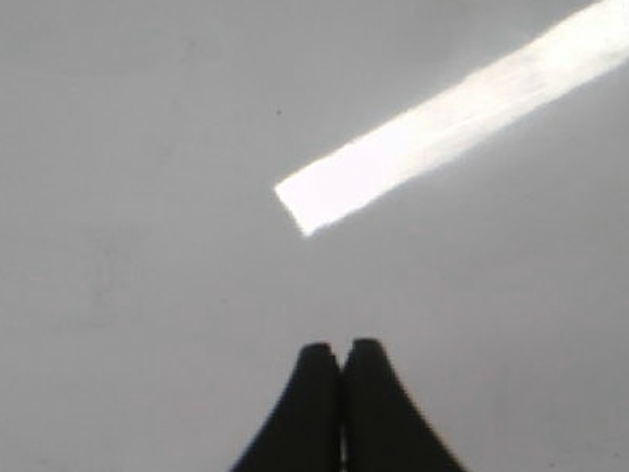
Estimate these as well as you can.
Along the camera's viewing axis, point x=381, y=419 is 8.9 cm out.
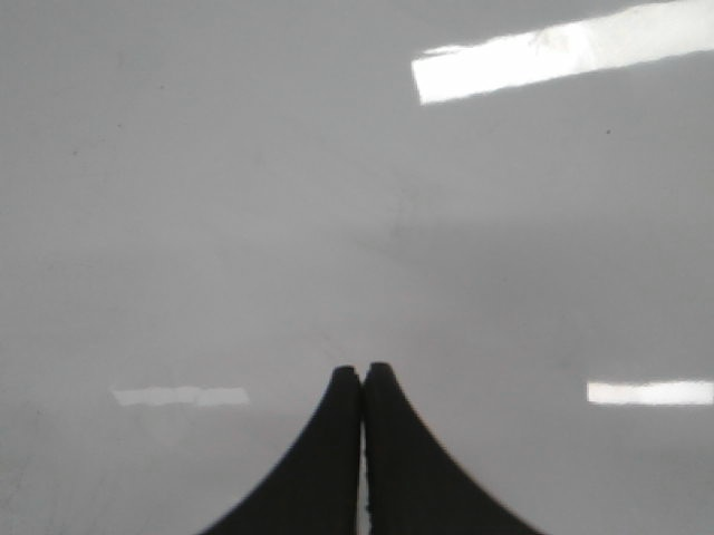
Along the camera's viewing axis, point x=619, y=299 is 16.6 cm out.
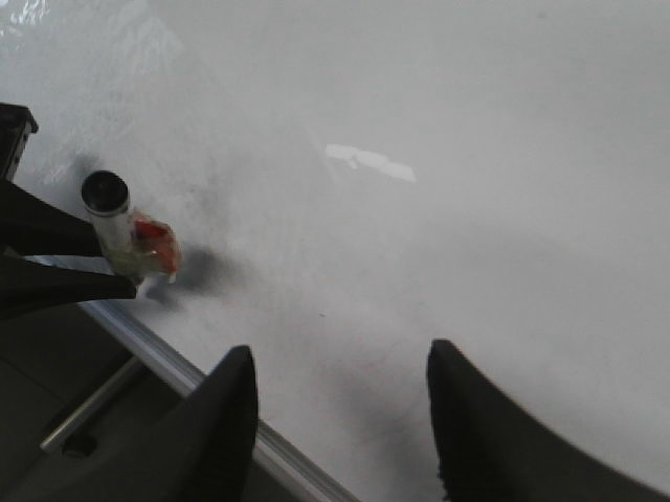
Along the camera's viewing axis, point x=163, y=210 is 29.6 cm out.
